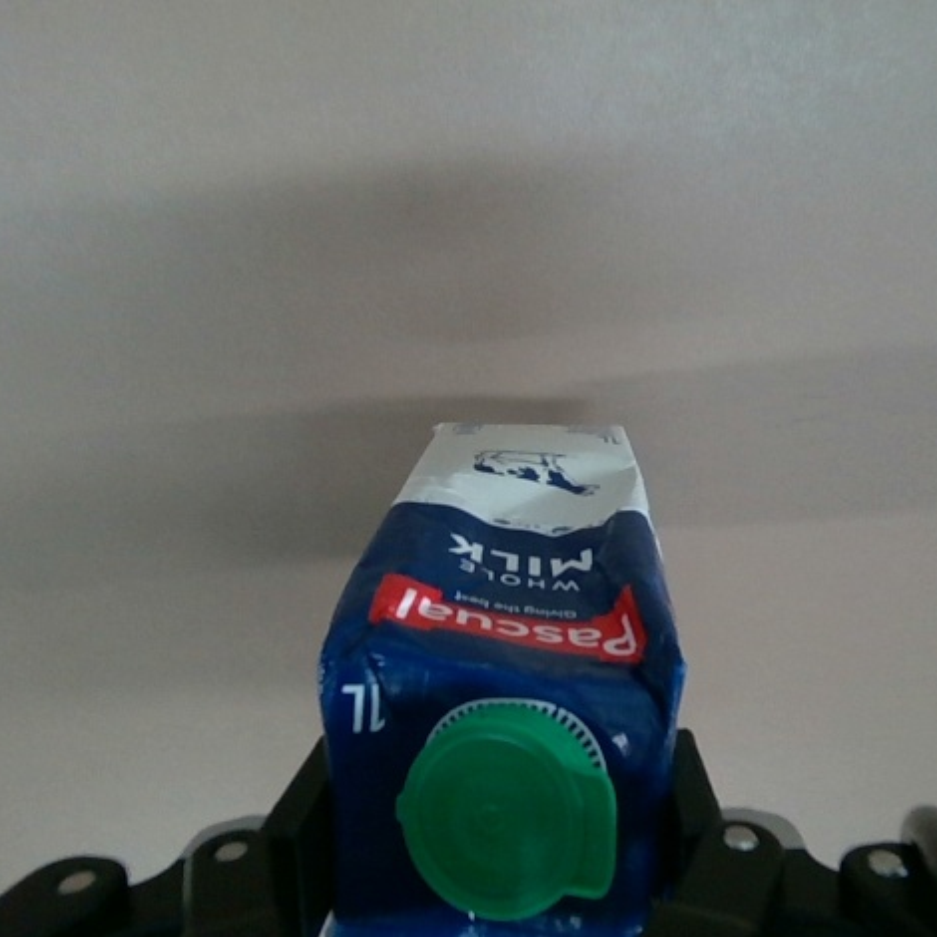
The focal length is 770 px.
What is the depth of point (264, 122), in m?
0.315
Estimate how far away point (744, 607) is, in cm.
40.9
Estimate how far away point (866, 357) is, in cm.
35.4
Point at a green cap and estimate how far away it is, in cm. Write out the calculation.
Position in the image: (505, 806)
Edges: (478, 703), (534, 913)
Size in the image = sqrt((534 - 478)**2 + (913 - 703)**2) = 217 px
Physical size ~ 3.5 cm
Depth = focal length * physical size / size in the image = 770 * 3.5 / 217 = 12.4 cm
